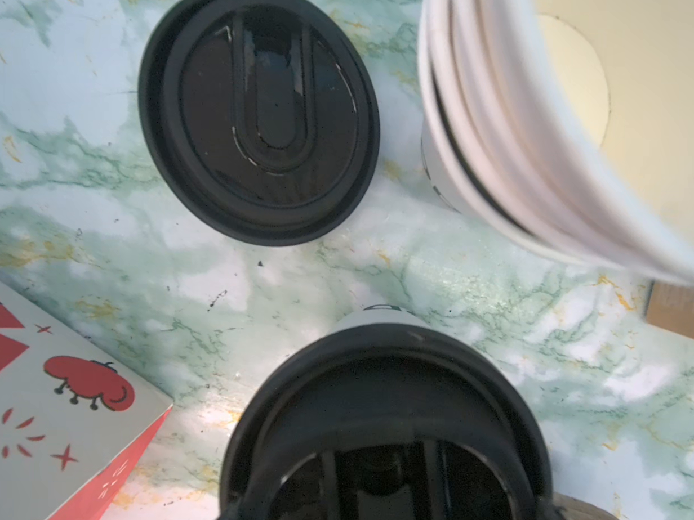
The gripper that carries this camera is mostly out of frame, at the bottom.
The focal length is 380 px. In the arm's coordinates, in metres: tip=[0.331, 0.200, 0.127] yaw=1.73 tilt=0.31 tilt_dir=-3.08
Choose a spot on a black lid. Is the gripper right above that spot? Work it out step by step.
Black lid: pixel (387, 379)
Going straight down, the gripper lands at: (380, 518)
Gap right in the picture ≈ 0.001 m
Gap up in the picture ≈ 0.034 m
Picture right, in the arm's axes = (cos(yaw), sin(yaw)) = (cos(1.73), sin(1.73)) = (-0.159, 0.987)
Picture up, in the arm's axes = (-sin(yaw), cos(yaw)) = (-0.987, -0.159)
Move = gap right × picture right + gap up × picture up = 0.001 × (-0.159, 0.987) + 0.034 × (-0.987, -0.159) = (-0.034, -0.004) m
Target = tip + move = (0.331, 0.200) + (-0.034, -0.004) = (0.297, 0.196) m
Length of the move = √((-0.034)² + (-0.004)²) = 0.034 m
Lined up (within 0.02 m)? 0.034 ≥ 0.02, so no
